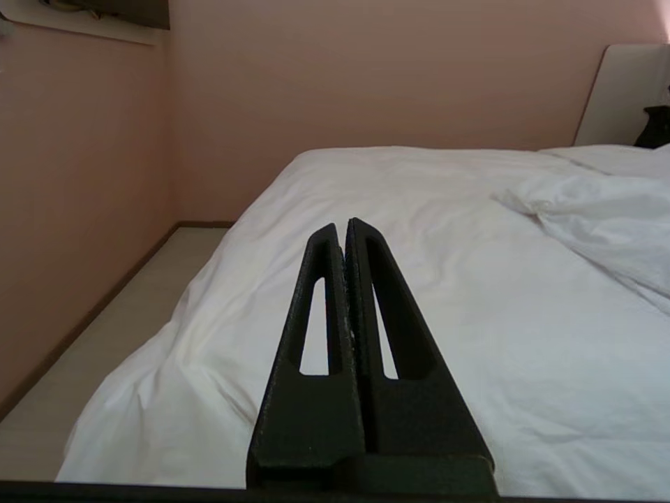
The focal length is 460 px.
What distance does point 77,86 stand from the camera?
5.288 feet

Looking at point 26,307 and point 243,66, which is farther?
point 243,66

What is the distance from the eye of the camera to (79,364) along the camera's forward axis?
1489 mm

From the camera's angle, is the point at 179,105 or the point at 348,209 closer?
the point at 348,209

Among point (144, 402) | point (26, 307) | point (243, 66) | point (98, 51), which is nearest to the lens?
point (144, 402)

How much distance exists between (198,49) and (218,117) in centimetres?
37.8

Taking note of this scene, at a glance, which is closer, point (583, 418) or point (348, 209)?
point (583, 418)

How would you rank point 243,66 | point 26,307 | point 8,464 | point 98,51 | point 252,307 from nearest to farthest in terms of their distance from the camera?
point 252,307
point 8,464
point 26,307
point 98,51
point 243,66

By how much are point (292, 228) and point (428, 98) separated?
6.517ft

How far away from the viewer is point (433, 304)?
67.3 centimetres

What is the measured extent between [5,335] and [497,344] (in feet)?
4.474

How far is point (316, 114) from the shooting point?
2.656 metres

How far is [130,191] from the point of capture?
2.076 meters

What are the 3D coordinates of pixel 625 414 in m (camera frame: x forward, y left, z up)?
(0.547, -0.339, -0.191)

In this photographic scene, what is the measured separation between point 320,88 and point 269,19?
45.0 cm

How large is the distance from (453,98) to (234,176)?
1373 millimetres

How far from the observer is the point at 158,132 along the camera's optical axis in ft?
7.904

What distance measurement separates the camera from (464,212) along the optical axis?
112.8 cm

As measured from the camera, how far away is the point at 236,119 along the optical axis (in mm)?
2642

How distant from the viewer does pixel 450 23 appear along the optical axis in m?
2.507

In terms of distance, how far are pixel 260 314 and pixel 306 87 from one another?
7.234 feet

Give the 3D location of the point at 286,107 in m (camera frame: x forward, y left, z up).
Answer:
(2.632, 0.285, 0.843)

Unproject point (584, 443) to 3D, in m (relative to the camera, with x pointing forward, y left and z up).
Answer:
(0.536, -0.286, -0.221)
